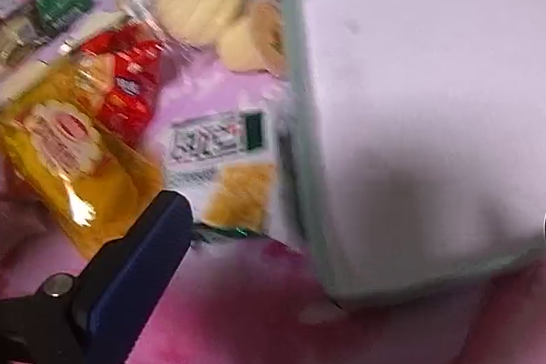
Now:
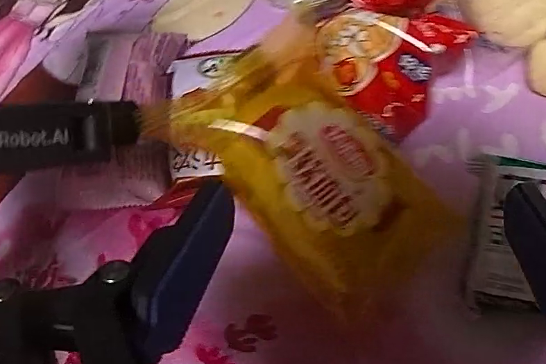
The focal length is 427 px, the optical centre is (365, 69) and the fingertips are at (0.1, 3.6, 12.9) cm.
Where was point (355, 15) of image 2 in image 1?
[84, 62]
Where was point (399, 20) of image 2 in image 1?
[109, 55]
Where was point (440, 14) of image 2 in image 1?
[143, 40]
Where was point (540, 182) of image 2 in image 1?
[196, 132]
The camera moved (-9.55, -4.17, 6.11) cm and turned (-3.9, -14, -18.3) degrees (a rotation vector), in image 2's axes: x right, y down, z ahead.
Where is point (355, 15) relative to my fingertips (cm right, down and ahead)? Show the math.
Match in image 1: (84, 62)
Lens distortion: too large to triangulate
Depth ≈ 18.9 cm
Right of the camera = (x − centre x) × depth / focal length = (355 − 365) × 18.9 / 427 = -0.4 cm
Down from the camera = (y − centre y) × depth / focal length = (15 − 69) × 18.9 / 427 = -2.4 cm
From the fingertips = (right, down, depth) − fingertips = (-0.4, -2.4, 18.9) − (0.1, 3.6, 12.9) = (-0.5, -6.0, 6.0) cm
Would closing now pinch that exact spot? no
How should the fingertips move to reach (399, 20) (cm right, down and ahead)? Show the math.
Match in image 1: (109, 55)
Lens distortion: too large to triangulate
Depth ≈ 18.3 cm
Right of the camera = (x − centre x) × depth / focal length = (399 − 365) × 18.3 / 427 = 1.5 cm
Down from the camera = (y − centre y) × depth / focal length = (20 − 69) × 18.3 / 427 = -2.1 cm
From the fingertips = (right, down, depth) − fingertips = (1.5, -2.1, 18.3) − (0.1, 3.6, 12.9) = (1.4, -5.7, 5.4) cm
Would closing now pinch that exact spot? no
